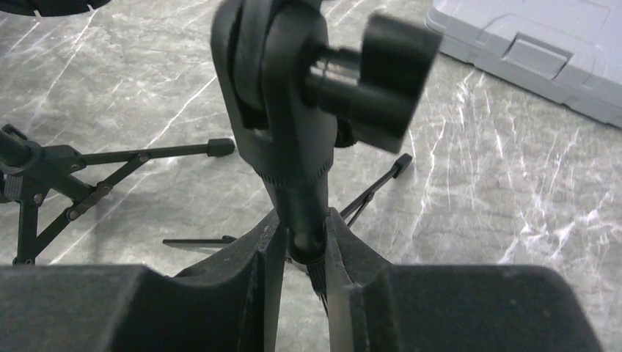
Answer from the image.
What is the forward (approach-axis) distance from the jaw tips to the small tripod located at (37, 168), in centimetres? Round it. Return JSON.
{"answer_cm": 4}
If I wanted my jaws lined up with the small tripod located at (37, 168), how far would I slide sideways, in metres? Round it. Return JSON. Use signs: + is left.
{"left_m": 0.16}
